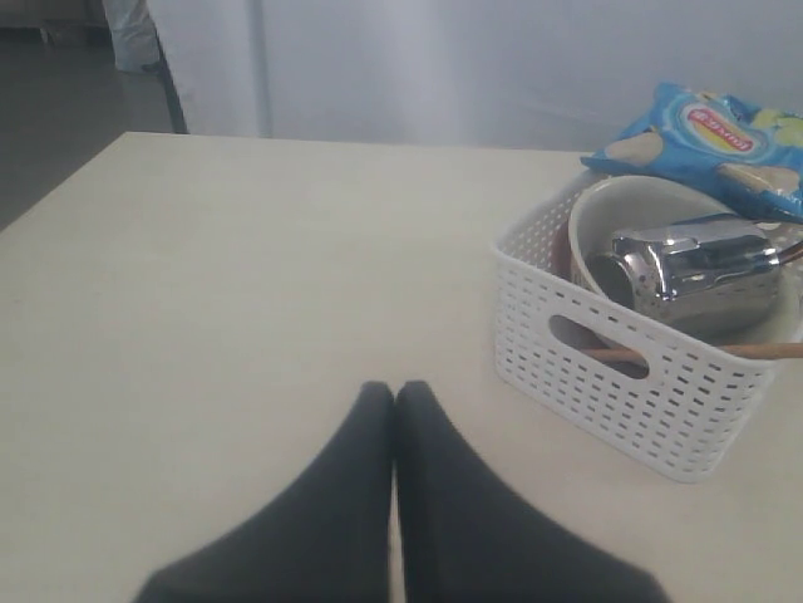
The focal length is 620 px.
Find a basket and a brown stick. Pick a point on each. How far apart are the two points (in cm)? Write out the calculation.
Basket: at (675, 417), depth: about 29.8 cm
Brown stick: at (748, 351), depth: about 27.5 cm
Difference across the image: about 4.1 cm
Depth difference = 29.8 - 27.5 = 2.3 cm
Straight-line distance = sqrt(difference across the image^2 + depth difference^2) = sqrt(4.1^2 + 2.3^2) = 4.7 cm
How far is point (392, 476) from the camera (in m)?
0.093
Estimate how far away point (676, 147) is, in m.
0.379
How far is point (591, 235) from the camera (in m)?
0.354
